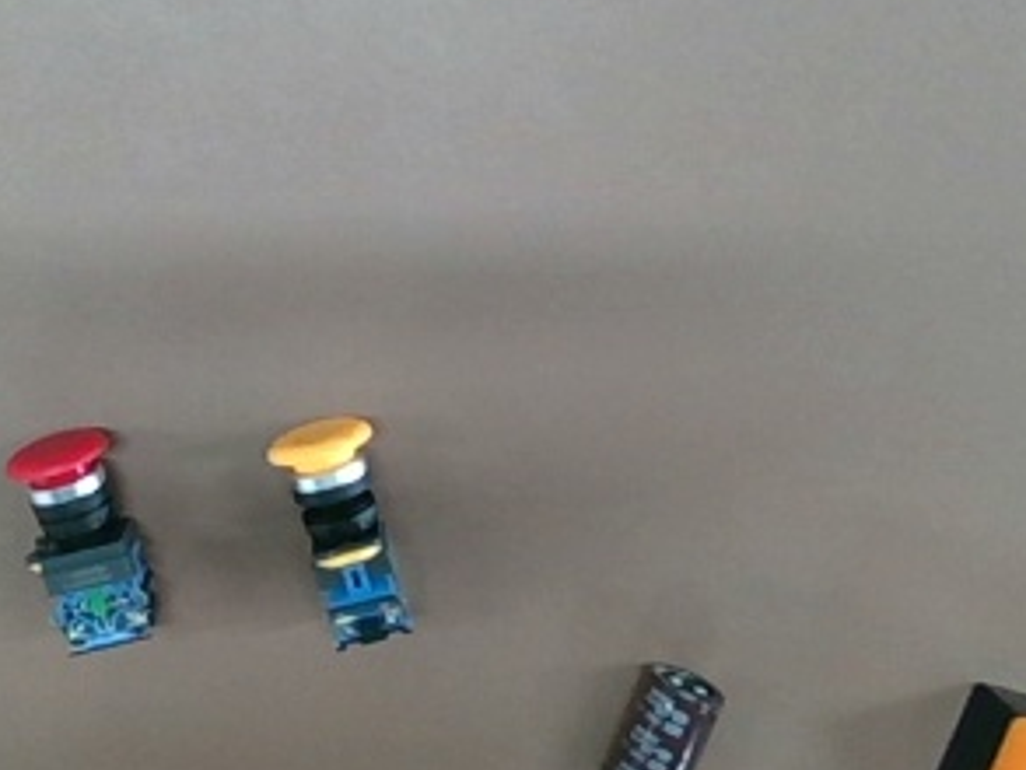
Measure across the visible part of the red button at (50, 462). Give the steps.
Actual size: about 3.6 cm
Opposite edges: (12, 475), (109, 443)
Size in pixels = sqrt((109 - 12)^2 + (475 - 443)^2) = 102 px
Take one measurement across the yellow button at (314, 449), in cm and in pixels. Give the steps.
Actual size: about 3.8 cm
Opposite edges: (273, 463), (373, 430)
Size in pixels = sqrt((373 - 273)^2 + (463 - 430)^2) = 105 px
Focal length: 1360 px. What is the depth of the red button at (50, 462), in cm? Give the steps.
Distance = focal length * actual size / size in pixels = 1360 * 3.6 / 102 = 48.0 cm
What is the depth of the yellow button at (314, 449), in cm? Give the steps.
Distance = focal length * actual size / size in pixels = 1360 * 3.8 / 105 = 49.2 cm
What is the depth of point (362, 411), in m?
0.51
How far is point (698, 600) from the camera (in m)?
0.53
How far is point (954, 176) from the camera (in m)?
0.49
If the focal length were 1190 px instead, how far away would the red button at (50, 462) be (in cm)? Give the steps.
Distance = focal length * actual size / size in pixels = 1190 * 3.6 / 102 = 42.0 cm
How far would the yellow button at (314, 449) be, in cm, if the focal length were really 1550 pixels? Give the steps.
Distance = focal length * actual size / size in pixels = 1550 * 3.8 / 105 = 56.1 cm
